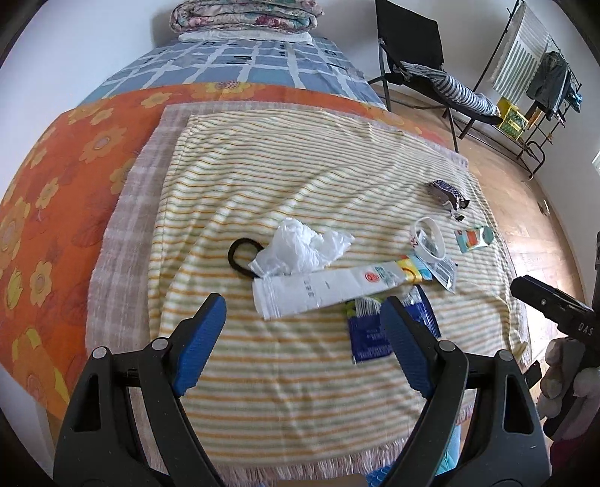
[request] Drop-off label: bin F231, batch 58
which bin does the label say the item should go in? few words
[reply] Bin F231
[request] What's the spatial distance between the blue wrapper at (368, 333) and the yellow striped towel at (263, 180)?
[reply] Roughly 20 centimeters.
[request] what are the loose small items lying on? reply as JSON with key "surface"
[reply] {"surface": "striped cloth"}
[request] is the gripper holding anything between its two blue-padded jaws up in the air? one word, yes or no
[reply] No
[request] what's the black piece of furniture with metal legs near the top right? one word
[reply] Chair
